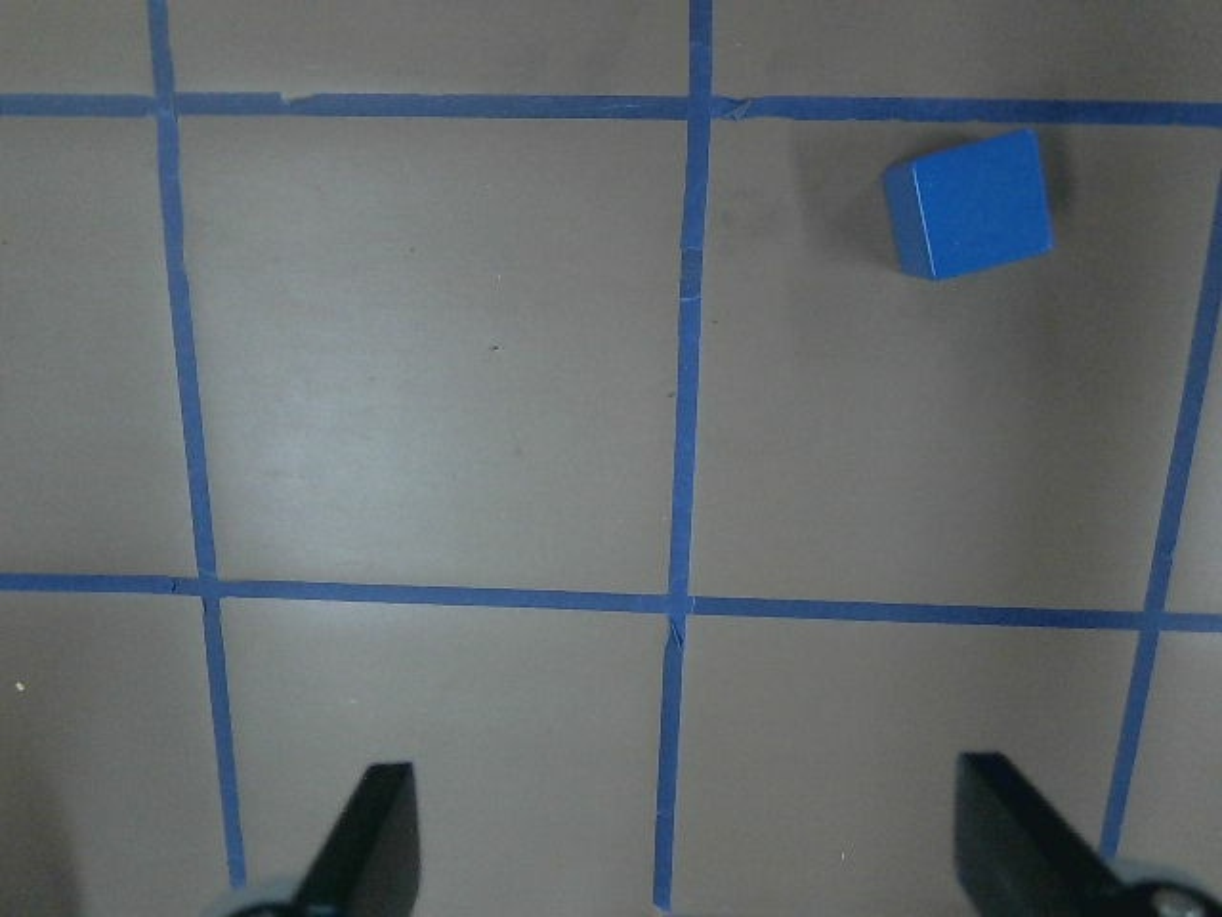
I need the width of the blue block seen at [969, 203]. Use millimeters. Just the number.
62
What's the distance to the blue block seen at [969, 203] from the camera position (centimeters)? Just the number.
35.3
